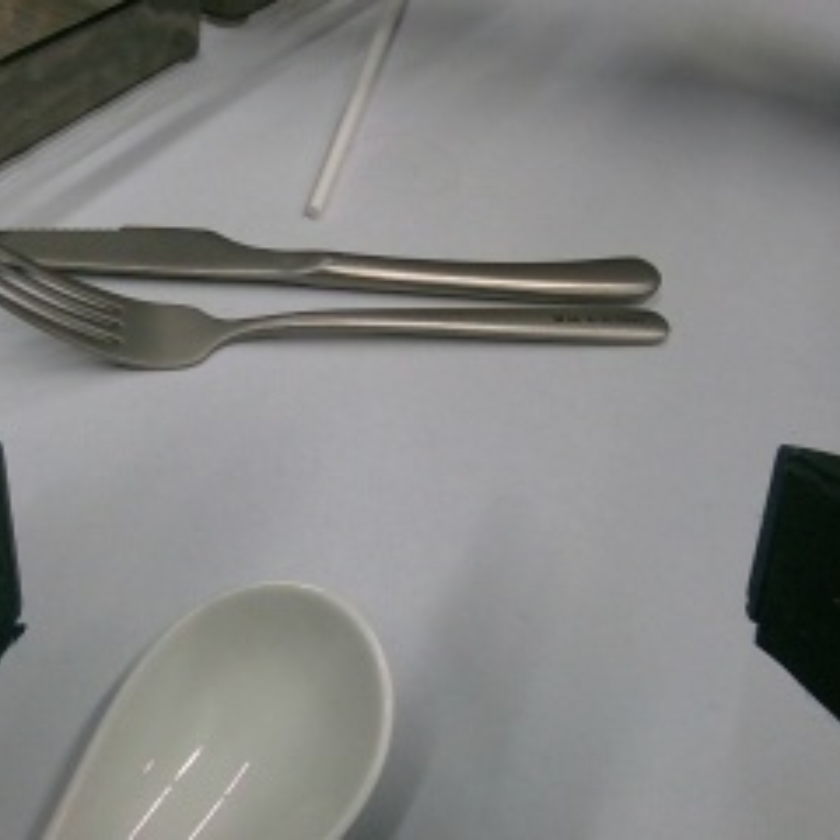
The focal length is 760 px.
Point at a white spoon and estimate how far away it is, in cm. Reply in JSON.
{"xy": [236, 750], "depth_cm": 13.4}
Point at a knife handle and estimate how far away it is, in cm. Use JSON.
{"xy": [586, 281], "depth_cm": 22.9}
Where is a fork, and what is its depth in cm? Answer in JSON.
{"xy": [159, 337], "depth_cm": 19.6}
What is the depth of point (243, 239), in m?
0.23
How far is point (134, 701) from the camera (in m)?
0.14
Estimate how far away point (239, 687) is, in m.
0.14
